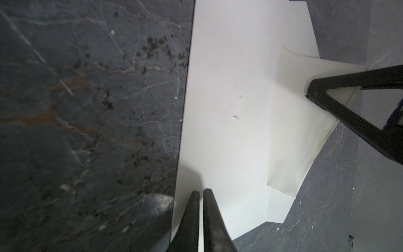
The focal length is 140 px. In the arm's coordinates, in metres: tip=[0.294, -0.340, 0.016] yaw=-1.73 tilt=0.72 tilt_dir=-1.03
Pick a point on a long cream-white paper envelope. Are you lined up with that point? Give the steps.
Long cream-white paper envelope: pixel (229, 109)
Going straight down, the gripper lands at: (196, 197)
Offset right in the image ≈ 0.025 m
Offset up in the image ≈ 0.058 m
Image right, in the arm's axes = (cos(yaw), sin(yaw)) = (cos(-1.73), sin(-1.73)) = (-0.159, -0.987)
Image up, in the arm's axes = (-sin(yaw), cos(yaw)) = (0.987, -0.159)
Move = offset right × image right + offset up × image up = 0.025 × (-0.159, -0.987) + 0.058 × (0.987, -0.159) = (0.053, -0.034) m
Target = tip + move = (0.294, -0.340) + (0.053, -0.034) = (0.347, -0.374) m
Length of the move = √(0.053² + (-0.034)²) = 0.063 m
Lined up (within 0.02 m)? 0.063 ≥ 0.02, so no
